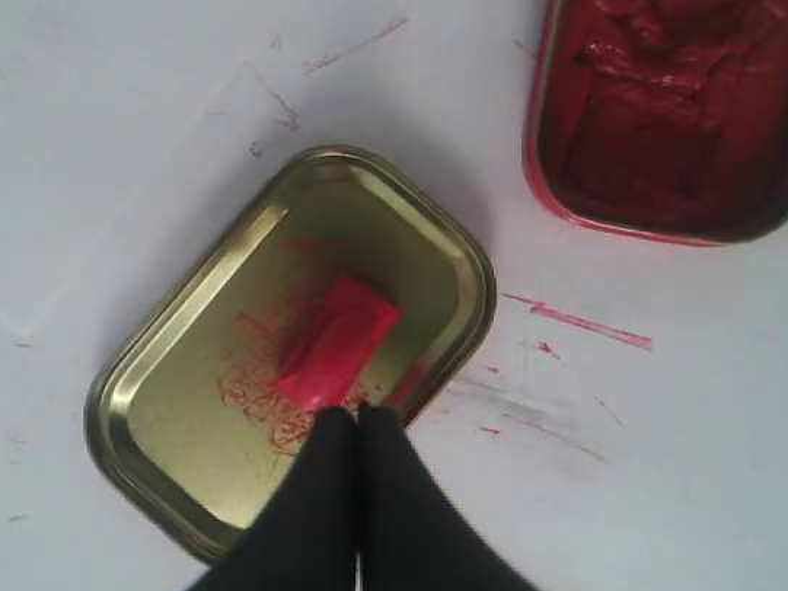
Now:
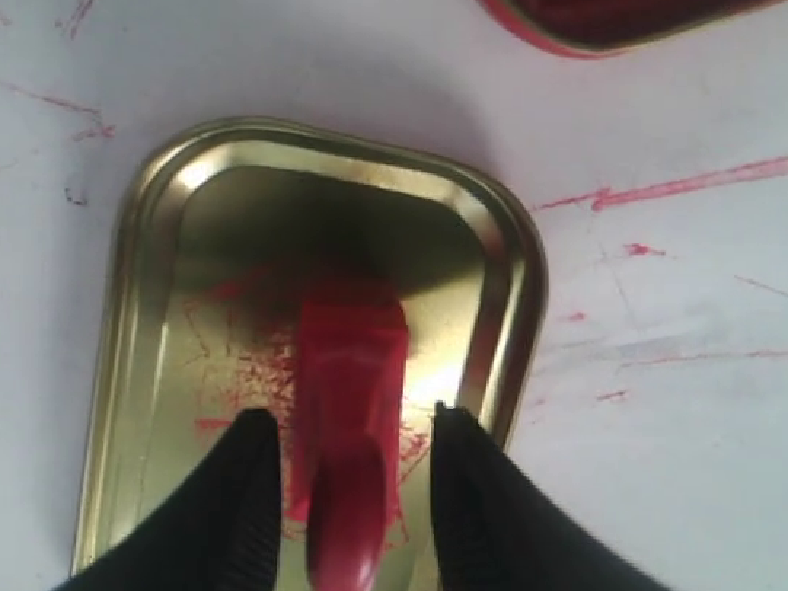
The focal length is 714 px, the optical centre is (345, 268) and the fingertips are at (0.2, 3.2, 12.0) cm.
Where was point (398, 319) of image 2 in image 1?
[391, 308]
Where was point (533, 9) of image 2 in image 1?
[552, 182]
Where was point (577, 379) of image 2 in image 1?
[474, 408]
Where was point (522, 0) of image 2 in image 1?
[548, 174]
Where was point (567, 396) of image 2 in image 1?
[464, 417]
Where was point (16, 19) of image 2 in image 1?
[285, 50]
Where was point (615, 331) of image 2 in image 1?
[511, 390]
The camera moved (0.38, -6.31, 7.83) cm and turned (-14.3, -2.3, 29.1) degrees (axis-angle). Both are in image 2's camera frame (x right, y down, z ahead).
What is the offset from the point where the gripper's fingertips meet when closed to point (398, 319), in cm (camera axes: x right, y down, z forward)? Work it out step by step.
Match in image 1: (391, 308)
Lens distortion: small
Without the rotation = (391, 308) rotated by (14.3, 2.3, -29.1) degrees = (389, 100)
Shift in y = 100 - 319 = -219 px
Pixels from centre = 100 - 268 = -168 px
Depth = (focal length × move down - pixels from centre × move ahead) / shift = (714 × (-6.31) - (-168) × 7.83) / (-219) = (-4505.34 - (-1315.44)) / (-219) = -3189.9 / (-219) = 14.6 cm
Right of the camera = (x - centre x) × depth / focal length = (398 - 345) × 14.6 / 714 = 1.1 cm
Down from the camera = (y - centre y) × depth / focal length = (319 - 268) × 14.6 / 714 = 1.0 cm
From the fingertips = (right, down, depth) - fingertips = (1.1, 1.0, 14.6) - (0.2, 3.2, 12.0) = (0.9, -2.2, 2.6) cm
If I closed now, would that point be between the fingertips? no
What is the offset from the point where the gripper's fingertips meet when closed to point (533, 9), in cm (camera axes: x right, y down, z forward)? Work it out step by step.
Match in image 1: (552, 182)
Lens distortion: small
Without the rotation = (552, 182) rotated by (14.3, 2.3, -29.1) degrees = (479, -112)
Shift in y = -112 - 9 = -121 px
Pixels from centre = -112 - 268 = -380 px
Depth = (focal length × move down - pixels from centre × move ahead) / shift = (714 × (-6.31) - (-380) × 7.83) / (-121) = (-4505.34 - (-2975.4)) / (-121) = -1529.94 / (-121) = 12.6 cm
Right of the camera = (x - centre x) × depth / focal length = (533 - 345) × 12.6 / 714 = 3.3 cm
Down from the camera = (y - centre y) × depth / focal length = (9 - 268) × 12.6 / 714 = -4.6 cm
From the fingertips = (right, down, depth) - fingertips = (3.3, -4.6, 12.6) - (0.2, 3.2, 12.0) = (3.1, -7.8, 0.6) cm
If I closed now, would that point be between the fingertips? no
